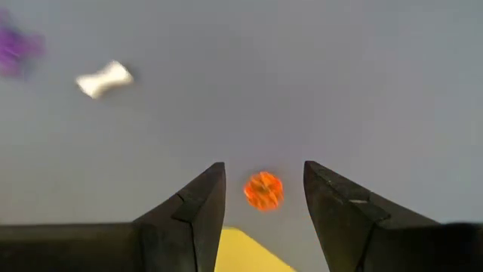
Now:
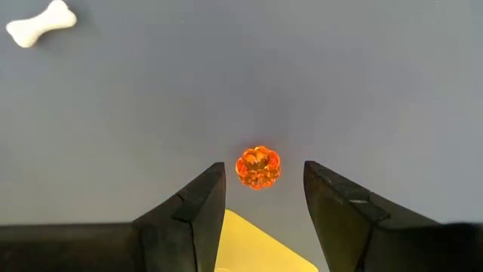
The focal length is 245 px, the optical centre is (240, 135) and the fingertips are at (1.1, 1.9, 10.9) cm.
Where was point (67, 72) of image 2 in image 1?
[119, 116]
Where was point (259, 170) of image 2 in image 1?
[265, 194]
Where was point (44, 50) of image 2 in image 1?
[106, 101]
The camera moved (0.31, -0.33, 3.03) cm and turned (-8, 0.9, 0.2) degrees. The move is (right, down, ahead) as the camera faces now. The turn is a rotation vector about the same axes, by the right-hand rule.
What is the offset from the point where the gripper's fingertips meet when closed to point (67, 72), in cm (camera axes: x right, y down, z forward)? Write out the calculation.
Same point in image 1: (119, 116)
Lens distortion: small
With the camera's turn undone = (119, 116) rotated by (8, -0.9, -0.2) degrees = (111, 81)
Parallax in x = 111 - 67 = 44 px
Pixels from centre = 111 - 240 = -129 px
Depth = (focal length × move right - pixels from centre × move ahead) / parallax = (245 × 0.31 - (-129) × 3.03) / 44 = (75.95 - (-390.87)) / 44 = 466.82 / 44 = 10.6 cm
Right of the camera = (x - centre x) × depth / focal length = (67 - 240) × 10.6 / 245 = -7.5 cm
Down from the camera = (y - centre y) × depth / focal length = (72 - 135) × 10.6 / 245 = -2.7 cm
Offset = (right, down, depth) - fingertips = (-7.5, -2.7, 10.6) - (1.1, 1.9, 10.9) = (-8.6, -4.6, -0.3) cm
Between the fingers? no
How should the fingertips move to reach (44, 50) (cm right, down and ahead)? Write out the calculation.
Same point in image 1: (106, 101)
Lens distortion: small
With the camera's turn undone = (106, 101) rotated by (8, -0.9, -0.2) degrees = (97, 65)
Parallax in x = 97 - 44 = 53 px
Pixels from centre = 97 - 240 = -143 px
Depth = (focal length × move right - pixels from centre × move ahead) / parallax = (245 × 0.31 - (-143) × 3.03) / 53 = (75.95 - (-433.29)) / 53 = 509.24 / 53 = 9.6 cm
Right of the camera = (x - centre x) × depth / focal length = (44 - 240) × 9.6 / 245 = -7.7 cm
Down from the camera = (y - centre y) × depth / focal length = (50 - 135) × 9.6 / 245 = -3.3 cm
Offset = (right, down, depth) - fingertips = (-7.7, -3.3, 9.6) - (1.1, 1.9, 10.9) = (-8.8, -5.2, -1.3) cm
Between the fingers? no
